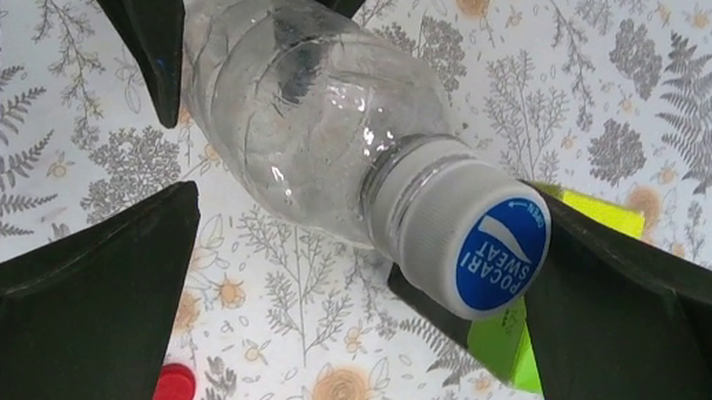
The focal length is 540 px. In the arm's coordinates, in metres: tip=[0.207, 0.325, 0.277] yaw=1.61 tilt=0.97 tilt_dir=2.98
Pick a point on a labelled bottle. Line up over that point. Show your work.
Labelled bottle: at (325, 118)
Going straight down, the gripper lands at: (350, 193)
Gap right in the image ≈ -0.011 m
Gap up in the image ≈ 0.018 m
Image right, in the arm's axes = (cos(yaw), sin(yaw)) = (cos(1.61), sin(1.61)) = (-0.039, 0.999)
Image up, in the arm's axes = (-sin(yaw), cos(yaw)) = (-0.999, -0.039)
Move = gap right × image right + gap up × image up = -0.011 × (-0.039, 0.999) + 0.018 × (-0.999, -0.039) = (-0.018, -0.012) m
Goal = tip + move = (0.207, 0.325) + (-0.018, -0.012) = (0.189, 0.313) m
Distance to move = √((-0.018)² + (-0.012)²) = 0.022 m
Lined up before moving (within 0.02 m)? 0.022 ≥ 0.02, so no
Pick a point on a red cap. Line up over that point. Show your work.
Red cap: at (176, 386)
Going straight down, the gripper lands at: (350, 193)
Gap right in the image ≈ -0.053 m
Gap up in the image ≈ -0.147 m
Image right, in the arm's axes = (cos(yaw), sin(yaw)) = (cos(1.61), sin(1.61)) = (-0.039, 0.999)
Image up, in the arm's axes = (-sin(yaw), cos(yaw)) = (-0.999, -0.039)
Move = gap right × image right + gap up × image up = -0.053 × (-0.039, 0.999) + (-0.147) × (-0.999, -0.039) = (0.149, -0.047) m
Goal = tip + move = (0.207, 0.325) + (0.149, -0.047) = (0.356, 0.278) m
Distance to move = √(0.149² + (-0.047)²) = 0.156 m
Lined up before moving (within 0.02 m)? 0.156 ≥ 0.02, so no
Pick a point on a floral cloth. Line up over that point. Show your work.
Floral cloth: at (594, 15)
Going straight down, the gripper lands at: (350, 193)
Gap right in the image ≈ 0.299 m
Gap up in the image ≈ 0.139 m
Image right, in the arm's axes = (cos(yaw), sin(yaw)) = (cos(1.61), sin(1.61)) = (-0.039, 0.999)
Image up, in the arm's axes = (-sin(yaw), cos(yaw)) = (-0.999, -0.039)
Move = gap right × image right + gap up × image up = 0.299 × (-0.039, 0.999) + 0.139 × (-0.999, -0.039) = (-0.151, 0.293) m
Goal = tip + move = (0.207, 0.325) + (-0.151, 0.293) = (0.056, 0.618) m
Distance to move = √((-0.151)² + 0.293²) = 0.330 m
Lined up before moving (within 0.02 m)? 0.330 ≥ 0.02, so no
